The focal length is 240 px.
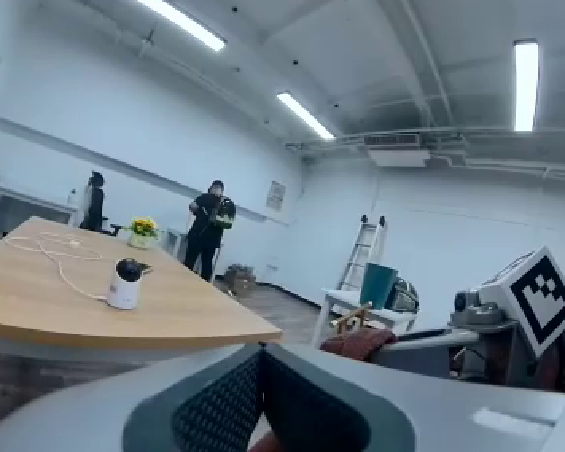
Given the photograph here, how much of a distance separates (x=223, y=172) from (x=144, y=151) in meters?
1.391

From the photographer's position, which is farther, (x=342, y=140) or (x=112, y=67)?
(x=342, y=140)

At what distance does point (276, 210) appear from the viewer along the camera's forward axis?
16.650 feet

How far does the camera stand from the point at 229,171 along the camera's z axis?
4161 mm

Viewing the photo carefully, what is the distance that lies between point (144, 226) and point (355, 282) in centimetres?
354.3

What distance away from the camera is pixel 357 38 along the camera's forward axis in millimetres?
2373

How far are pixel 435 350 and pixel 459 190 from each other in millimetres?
4165

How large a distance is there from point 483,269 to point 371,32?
3.321 m

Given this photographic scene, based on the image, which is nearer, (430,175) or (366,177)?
(430,175)

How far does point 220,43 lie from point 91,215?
2422mm

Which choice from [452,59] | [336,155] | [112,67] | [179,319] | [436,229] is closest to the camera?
[179,319]

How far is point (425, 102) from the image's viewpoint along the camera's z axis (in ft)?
9.050

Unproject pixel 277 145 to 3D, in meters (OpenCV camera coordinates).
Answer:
(-0.086, -1.663, 4.831)

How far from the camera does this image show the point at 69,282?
463 millimetres

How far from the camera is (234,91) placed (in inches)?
139.71

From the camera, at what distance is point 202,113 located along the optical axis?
11.862 feet

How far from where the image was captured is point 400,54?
222.5cm

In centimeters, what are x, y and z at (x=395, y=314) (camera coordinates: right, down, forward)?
(77.5, 59.7, 152.2)

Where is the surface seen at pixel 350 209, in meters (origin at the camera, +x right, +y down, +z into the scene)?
(1.293, -0.315, 4.485)

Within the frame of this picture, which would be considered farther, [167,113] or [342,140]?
[342,140]

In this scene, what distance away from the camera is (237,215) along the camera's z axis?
14.625 feet

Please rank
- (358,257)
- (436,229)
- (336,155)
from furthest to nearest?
(336,155) > (358,257) > (436,229)

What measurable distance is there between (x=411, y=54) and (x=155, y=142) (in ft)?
11.860
